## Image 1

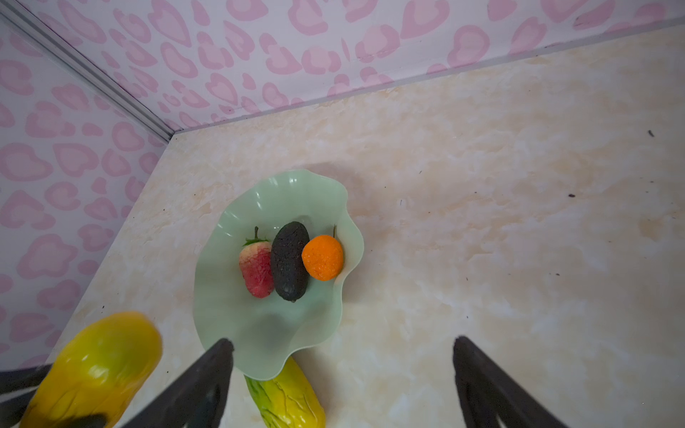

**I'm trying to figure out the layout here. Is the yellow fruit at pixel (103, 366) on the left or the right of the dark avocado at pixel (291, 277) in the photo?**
left

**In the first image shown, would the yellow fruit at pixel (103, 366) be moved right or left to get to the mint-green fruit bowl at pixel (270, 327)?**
right

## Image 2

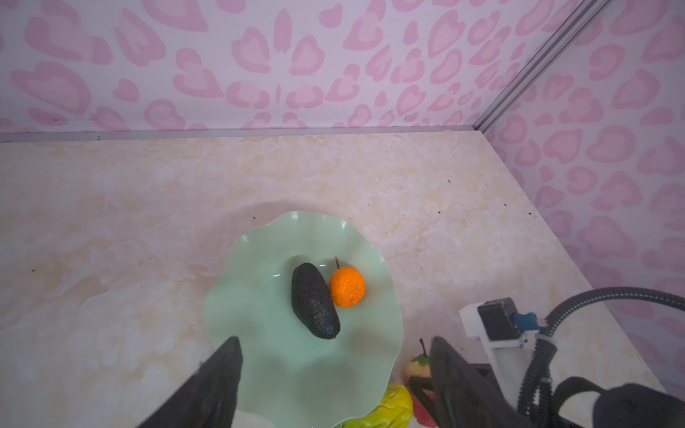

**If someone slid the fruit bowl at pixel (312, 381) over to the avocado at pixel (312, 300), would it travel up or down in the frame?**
up

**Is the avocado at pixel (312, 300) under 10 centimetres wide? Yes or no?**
yes

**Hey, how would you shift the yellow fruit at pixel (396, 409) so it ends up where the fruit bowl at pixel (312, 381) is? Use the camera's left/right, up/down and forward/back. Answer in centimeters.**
9.3 centimetres to the left / 2.1 centimetres up / 1.2 centimetres forward

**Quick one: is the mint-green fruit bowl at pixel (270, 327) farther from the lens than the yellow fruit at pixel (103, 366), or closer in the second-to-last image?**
farther

